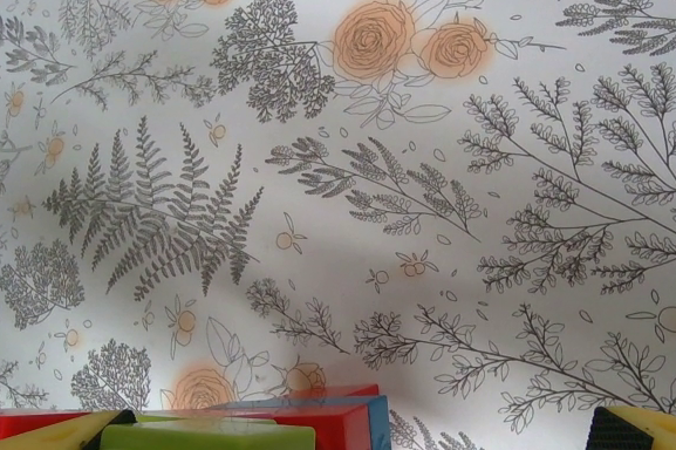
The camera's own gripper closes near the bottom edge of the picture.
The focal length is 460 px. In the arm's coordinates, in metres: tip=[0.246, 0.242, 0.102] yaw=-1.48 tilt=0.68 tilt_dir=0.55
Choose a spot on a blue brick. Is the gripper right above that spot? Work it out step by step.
Blue brick: at (380, 445)
Going straight down, the gripper lands at: (447, 382)
Offset right in the picture ≈ -0.020 m
Offset up in the picture ≈ -0.018 m
Picture right, in the arm's axes = (cos(yaw), sin(yaw)) = (cos(-1.48), sin(-1.48)) = (0.091, -0.996)
Picture up, in the arm's axes = (-sin(yaw), cos(yaw)) = (0.996, 0.091)
Move = offset right * picture right + offset up * picture up = -0.020 * (0.091, -0.996) + (-0.018) * (0.996, 0.091) = (-0.020, 0.018) m
Goal = tip + move = (0.246, 0.242) + (-0.020, 0.018) = (0.226, 0.260) m
Length of the move = sqrt((-0.020)^2 + 0.018^2) = 0.027 m
Lined up (within 0.02 m)? 0.027 >= 0.02, so no
